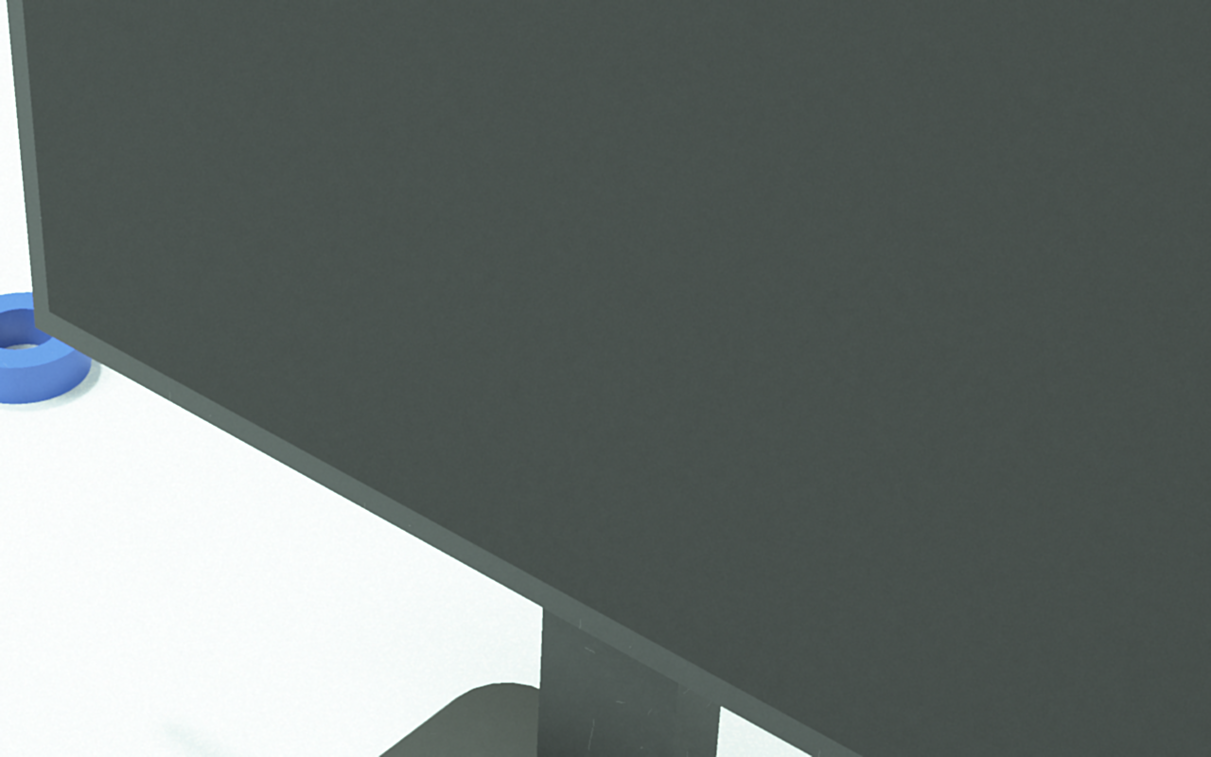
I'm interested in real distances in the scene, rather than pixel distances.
- the spot at (x=532, y=673) ↔ the spot at (x=610, y=284) distance: 12.1 in
- range the spot at (x=528, y=662) to the spot at (x=336, y=507): 4.8 in
- straight-line distance the spot at (x=530, y=680) to the spot at (x=493, y=716): 1.4 in
- distance camera to the spot at (x=610, y=284): 31.4 in
- measured depth of the spot at (x=530, y=680): 41.9 in
- the spot at (x=493, y=716) camera depth: 40.7 in
- the spot at (x=528, y=662) range from camera: 42.3 in
